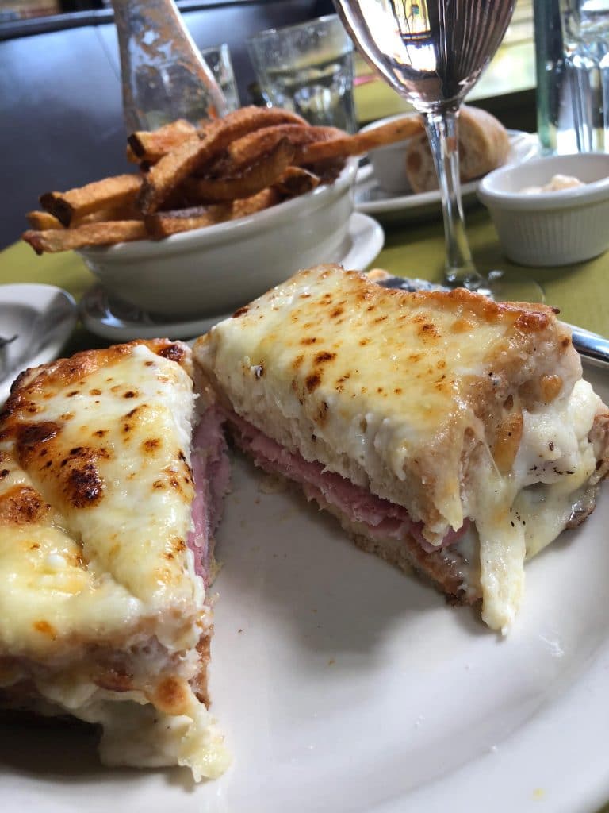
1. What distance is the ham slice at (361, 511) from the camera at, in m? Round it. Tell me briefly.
The camera is 0.36m from the ham slice at (361, 511).
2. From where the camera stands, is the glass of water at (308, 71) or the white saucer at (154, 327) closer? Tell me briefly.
The closer one is the white saucer.
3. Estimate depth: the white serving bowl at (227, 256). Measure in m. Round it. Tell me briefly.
The camera is 0.45m from the white serving bowl at (227, 256).
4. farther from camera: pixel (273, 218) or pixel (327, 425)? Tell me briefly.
That would be pixel (273, 218).
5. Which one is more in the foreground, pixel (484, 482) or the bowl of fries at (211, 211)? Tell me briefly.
The nearer one is pixel (484, 482).
